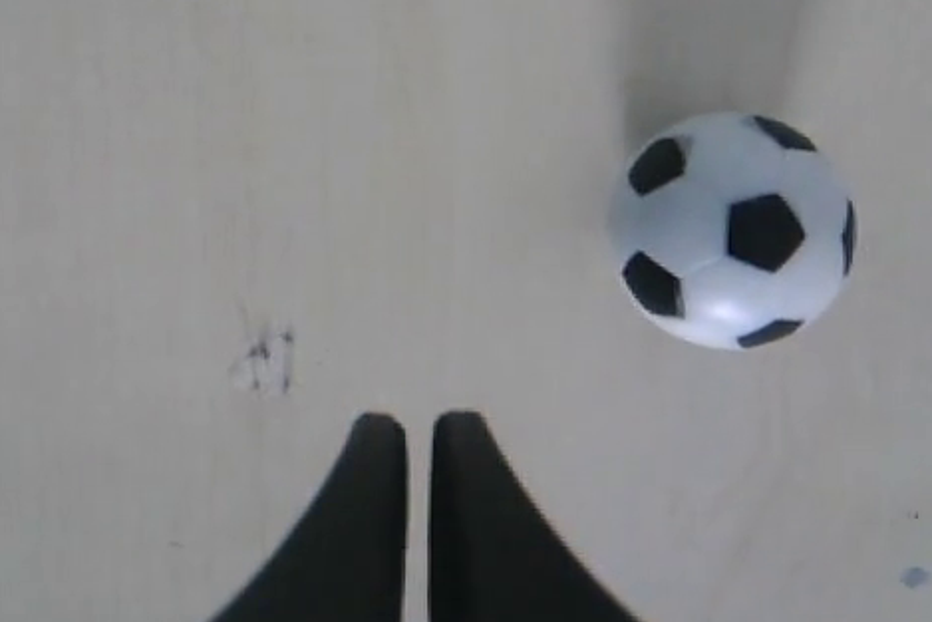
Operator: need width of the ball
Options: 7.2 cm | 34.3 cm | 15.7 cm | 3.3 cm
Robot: 3.3 cm
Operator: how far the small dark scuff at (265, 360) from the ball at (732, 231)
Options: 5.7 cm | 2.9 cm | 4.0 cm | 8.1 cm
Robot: 8.1 cm
